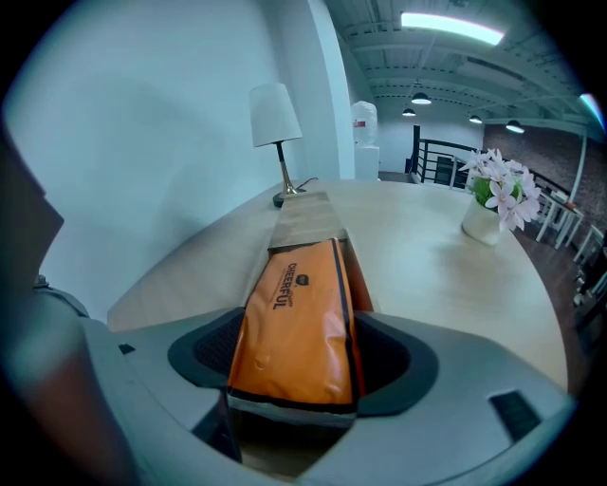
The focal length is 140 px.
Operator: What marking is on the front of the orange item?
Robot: It has the word "CHEERFUL" printed in dark letters beside a small dark logo.
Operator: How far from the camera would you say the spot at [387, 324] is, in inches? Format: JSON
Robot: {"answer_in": 2.6}
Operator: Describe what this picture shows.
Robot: A gripper reaches toward an orange pouch on a light table that also holds a lamp and a pot of pale pink flowers, with a large room in the background.
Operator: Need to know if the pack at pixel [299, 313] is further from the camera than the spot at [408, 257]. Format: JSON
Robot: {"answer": false}
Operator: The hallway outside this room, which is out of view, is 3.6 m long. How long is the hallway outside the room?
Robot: 3.6 m long
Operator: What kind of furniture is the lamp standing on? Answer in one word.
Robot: Table
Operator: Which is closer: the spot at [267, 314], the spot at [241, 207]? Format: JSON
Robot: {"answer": "spot at [267, 314]"}
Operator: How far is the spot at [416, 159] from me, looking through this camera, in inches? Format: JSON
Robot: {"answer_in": 102.4}
